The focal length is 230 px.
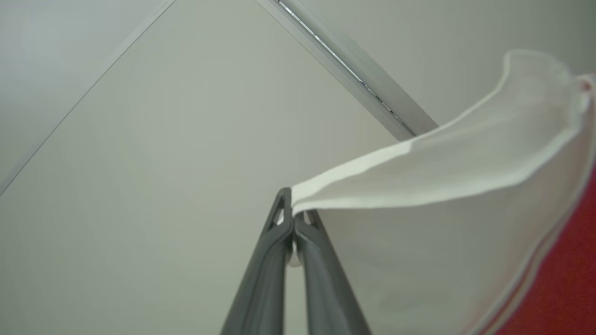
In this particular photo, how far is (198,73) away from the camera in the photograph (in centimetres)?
43.4

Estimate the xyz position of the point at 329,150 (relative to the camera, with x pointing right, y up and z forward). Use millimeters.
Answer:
(60, 52, 442)

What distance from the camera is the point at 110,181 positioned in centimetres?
42.5

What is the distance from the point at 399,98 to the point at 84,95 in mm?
618

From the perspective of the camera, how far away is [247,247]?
43.0 cm

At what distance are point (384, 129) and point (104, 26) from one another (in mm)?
561

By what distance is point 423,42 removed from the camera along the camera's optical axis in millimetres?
435

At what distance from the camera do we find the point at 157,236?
0.42 m

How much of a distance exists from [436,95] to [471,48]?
0.414 ft

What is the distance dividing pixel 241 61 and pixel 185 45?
0.12m

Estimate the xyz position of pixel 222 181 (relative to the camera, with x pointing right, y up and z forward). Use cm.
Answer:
(-14.5, -0.8, 43.2)

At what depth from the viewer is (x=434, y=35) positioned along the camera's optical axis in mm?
435

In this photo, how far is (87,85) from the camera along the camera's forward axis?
421 millimetres

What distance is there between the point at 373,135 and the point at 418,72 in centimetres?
15.0

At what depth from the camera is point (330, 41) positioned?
42.5 cm

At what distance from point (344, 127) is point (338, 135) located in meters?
0.02

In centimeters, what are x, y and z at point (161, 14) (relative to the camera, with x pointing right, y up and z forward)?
(-27.0, 32.3, 42.8)

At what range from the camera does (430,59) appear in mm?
435
